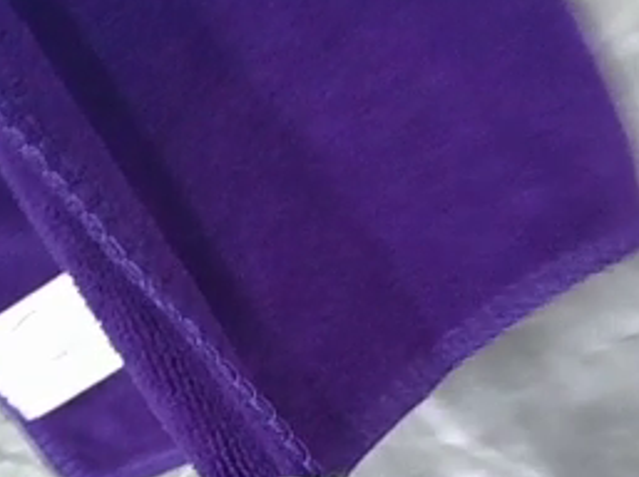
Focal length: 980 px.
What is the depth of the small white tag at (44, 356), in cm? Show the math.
True size ≈ 2.4 cm
Edge pixels: (13, 307), (70, 397)
Size in pixels = sqrt((70 - 13)^2 + (397 - 307)^2) = 107 px
Distance = focal length * true size / size in pixels = 980 * 2.4 / 107 = 22.0 cm
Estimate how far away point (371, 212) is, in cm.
20.0
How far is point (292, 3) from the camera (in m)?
0.186
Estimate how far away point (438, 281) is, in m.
0.205
